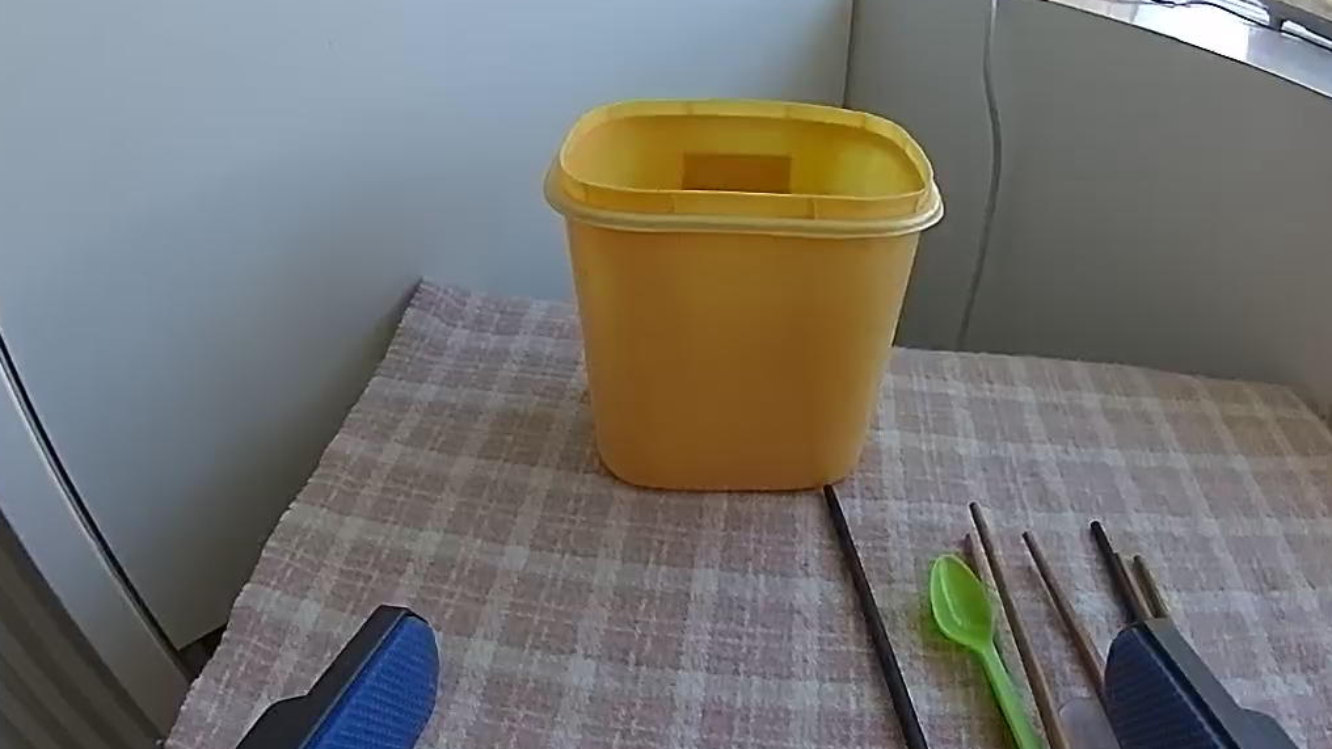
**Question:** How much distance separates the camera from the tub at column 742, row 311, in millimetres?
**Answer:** 282 mm

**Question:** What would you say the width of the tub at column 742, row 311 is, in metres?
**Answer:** 0.120 m

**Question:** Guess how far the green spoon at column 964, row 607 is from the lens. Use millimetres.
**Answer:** 287 mm

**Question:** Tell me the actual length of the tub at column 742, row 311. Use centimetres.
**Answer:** 17.1 cm

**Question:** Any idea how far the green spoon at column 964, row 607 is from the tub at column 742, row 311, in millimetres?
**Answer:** 136 mm

